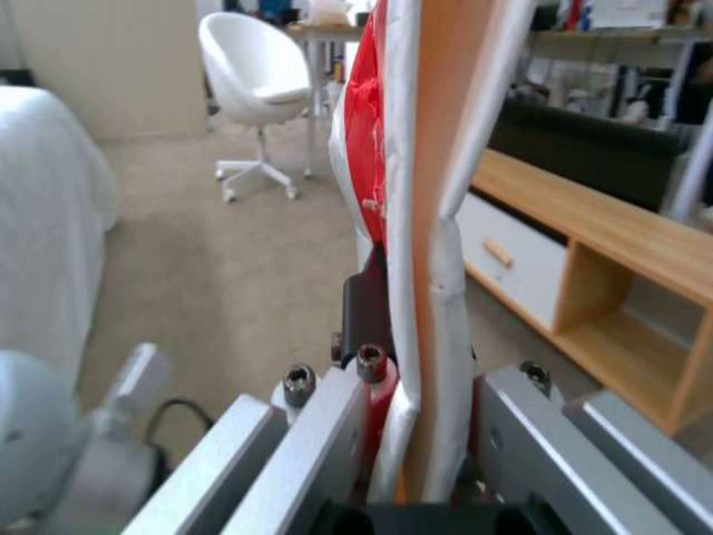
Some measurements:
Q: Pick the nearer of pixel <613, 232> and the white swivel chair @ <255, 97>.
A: pixel <613, 232>
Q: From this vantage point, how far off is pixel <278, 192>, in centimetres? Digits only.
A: 230
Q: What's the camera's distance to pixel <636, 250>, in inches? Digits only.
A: 33
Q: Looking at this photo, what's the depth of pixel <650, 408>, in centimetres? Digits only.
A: 82
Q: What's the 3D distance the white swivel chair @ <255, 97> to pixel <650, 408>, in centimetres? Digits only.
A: 198
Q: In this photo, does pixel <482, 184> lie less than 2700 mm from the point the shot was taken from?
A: Yes
